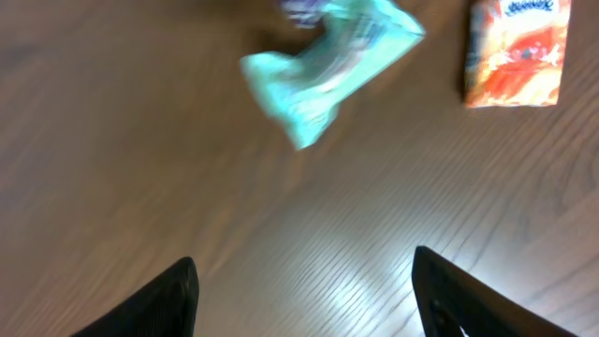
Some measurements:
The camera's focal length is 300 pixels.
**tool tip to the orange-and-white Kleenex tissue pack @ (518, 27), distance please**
21.9 cm

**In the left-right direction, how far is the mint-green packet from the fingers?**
right by 0.2 cm

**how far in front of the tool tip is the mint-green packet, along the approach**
13.8 cm

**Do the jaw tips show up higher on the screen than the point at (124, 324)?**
yes

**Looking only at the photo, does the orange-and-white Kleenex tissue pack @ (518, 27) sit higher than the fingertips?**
yes

